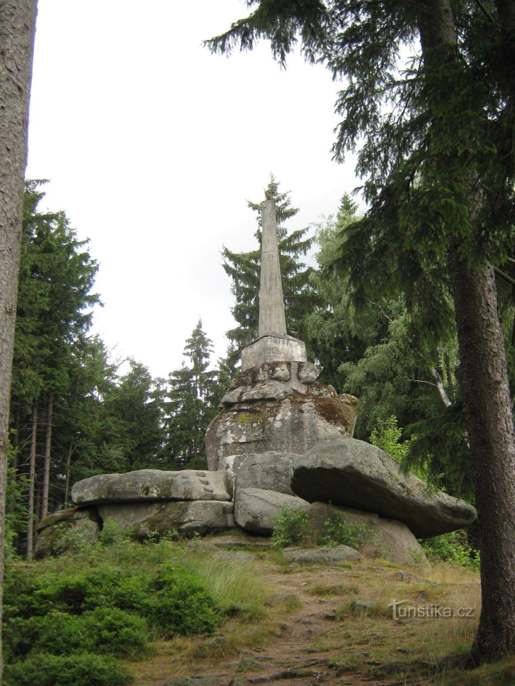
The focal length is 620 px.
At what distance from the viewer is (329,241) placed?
77.2 feet

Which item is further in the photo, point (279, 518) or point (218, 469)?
point (218, 469)

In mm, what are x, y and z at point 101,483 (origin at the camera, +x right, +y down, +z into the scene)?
(-2898, 2616, 11565)

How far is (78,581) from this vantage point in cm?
569

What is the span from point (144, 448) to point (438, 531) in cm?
1707

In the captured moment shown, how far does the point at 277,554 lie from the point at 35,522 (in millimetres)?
11484

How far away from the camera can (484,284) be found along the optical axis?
530 centimetres

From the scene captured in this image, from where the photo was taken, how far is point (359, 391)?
21446 mm

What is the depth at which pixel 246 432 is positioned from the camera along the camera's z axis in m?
13.2

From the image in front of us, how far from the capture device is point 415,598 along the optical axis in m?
6.57

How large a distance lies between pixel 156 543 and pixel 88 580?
13.3 feet

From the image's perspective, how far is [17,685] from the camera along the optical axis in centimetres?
419

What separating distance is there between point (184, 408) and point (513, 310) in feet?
69.1

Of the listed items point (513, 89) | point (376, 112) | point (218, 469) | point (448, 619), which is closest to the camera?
point (513, 89)

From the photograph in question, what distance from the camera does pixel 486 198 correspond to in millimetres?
5468

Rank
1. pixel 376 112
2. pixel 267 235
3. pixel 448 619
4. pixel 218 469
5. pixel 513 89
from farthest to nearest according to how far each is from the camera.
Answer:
pixel 267 235
pixel 218 469
pixel 376 112
pixel 448 619
pixel 513 89

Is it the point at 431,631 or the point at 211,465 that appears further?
the point at 211,465

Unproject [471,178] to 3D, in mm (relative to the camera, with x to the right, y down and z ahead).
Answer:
(1824, -1407, 5295)

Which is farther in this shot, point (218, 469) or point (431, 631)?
point (218, 469)

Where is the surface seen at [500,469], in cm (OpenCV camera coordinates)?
(188, 98, 480)

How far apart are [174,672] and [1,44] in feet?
15.8

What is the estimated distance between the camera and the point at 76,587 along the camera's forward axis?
18.6 feet

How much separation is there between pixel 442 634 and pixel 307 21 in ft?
20.9
